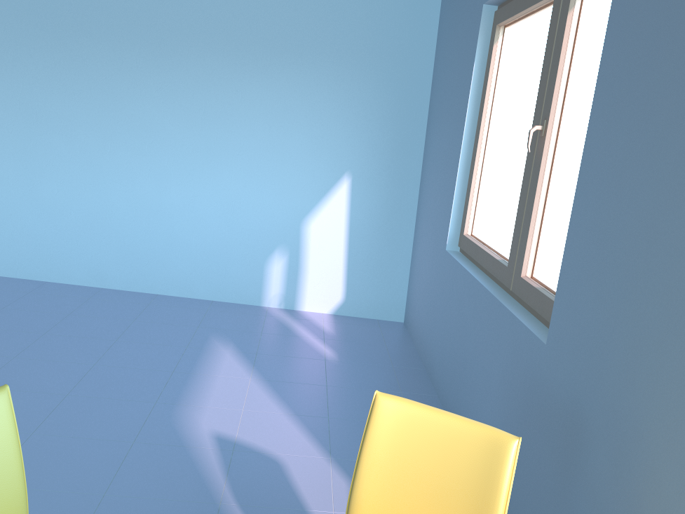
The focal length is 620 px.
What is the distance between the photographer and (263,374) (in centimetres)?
322

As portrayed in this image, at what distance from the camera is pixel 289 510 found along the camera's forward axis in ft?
6.98

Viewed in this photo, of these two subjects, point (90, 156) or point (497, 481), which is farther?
point (90, 156)

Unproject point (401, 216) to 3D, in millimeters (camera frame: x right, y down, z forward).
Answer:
(411, -284, 4342)

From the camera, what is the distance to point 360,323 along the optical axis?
14.0 feet

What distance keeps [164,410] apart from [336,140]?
226cm

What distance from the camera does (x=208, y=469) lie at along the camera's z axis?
231 centimetres

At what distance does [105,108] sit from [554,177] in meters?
3.11

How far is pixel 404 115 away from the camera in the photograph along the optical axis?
4291 millimetres

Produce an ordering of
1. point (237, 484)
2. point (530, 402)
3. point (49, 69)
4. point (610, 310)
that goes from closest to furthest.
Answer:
point (610, 310) < point (530, 402) < point (237, 484) < point (49, 69)

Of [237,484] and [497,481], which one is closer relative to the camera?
[497,481]

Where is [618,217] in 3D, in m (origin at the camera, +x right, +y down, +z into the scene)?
(0.69, -0.10, 1.56)

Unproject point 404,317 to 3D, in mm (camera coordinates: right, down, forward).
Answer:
(439, 424, 4380)

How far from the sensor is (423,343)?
3696 millimetres

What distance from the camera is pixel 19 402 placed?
104 inches

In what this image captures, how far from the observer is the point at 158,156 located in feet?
13.8

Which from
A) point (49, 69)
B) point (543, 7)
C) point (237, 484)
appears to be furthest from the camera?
point (49, 69)

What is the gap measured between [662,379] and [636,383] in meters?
0.10

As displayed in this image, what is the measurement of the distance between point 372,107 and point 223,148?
3.48 ft

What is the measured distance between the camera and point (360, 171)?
4.30 metres

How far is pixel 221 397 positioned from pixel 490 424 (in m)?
1.25

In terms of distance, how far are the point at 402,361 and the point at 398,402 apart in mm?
2236

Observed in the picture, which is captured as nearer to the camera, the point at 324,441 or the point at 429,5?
the point at 324,441
